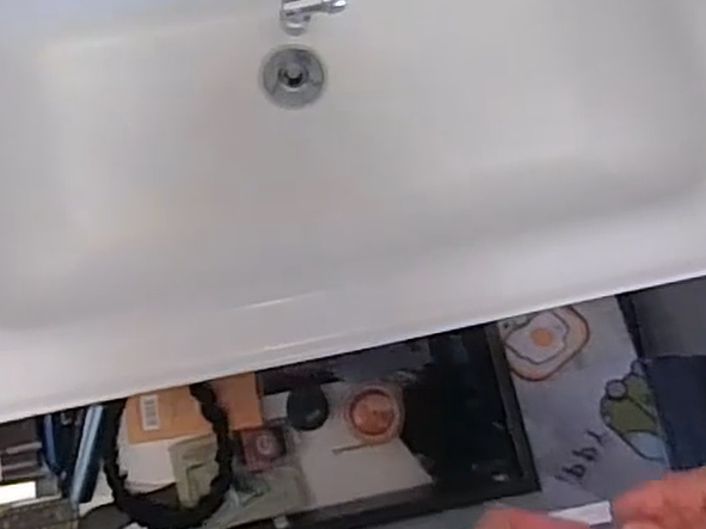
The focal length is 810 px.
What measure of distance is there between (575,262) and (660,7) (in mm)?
241

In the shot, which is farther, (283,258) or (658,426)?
(658,426)

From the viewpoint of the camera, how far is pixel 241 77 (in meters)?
0.805

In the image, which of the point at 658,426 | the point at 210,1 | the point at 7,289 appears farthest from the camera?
the point at 658,426

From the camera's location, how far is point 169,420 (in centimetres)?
84.8

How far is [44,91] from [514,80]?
0.451 m

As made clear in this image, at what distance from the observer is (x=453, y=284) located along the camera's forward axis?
83.3 cm

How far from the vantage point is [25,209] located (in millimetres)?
711

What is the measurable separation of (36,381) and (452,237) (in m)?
0.418

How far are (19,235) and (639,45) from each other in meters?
0.580

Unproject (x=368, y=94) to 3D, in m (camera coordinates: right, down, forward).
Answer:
(0.015, -0.176, 0.824)

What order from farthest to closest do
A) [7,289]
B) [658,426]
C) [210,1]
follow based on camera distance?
[658,426], [210,1], [7,289]

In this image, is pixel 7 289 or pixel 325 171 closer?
pixel 7 289

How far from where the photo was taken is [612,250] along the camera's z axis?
2.578 ft

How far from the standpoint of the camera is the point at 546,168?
2.623 ft

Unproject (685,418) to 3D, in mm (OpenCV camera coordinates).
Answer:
(570, 256, 1558)

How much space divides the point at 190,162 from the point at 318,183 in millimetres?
134

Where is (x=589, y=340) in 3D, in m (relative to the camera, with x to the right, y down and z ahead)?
(0.395, 0.120, 1.478)

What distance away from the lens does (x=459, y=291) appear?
32.80 inches

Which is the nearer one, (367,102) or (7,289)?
(7,289)

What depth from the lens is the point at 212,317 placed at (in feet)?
2.658

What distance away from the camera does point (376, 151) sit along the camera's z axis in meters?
0.834

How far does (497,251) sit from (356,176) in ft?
0.514
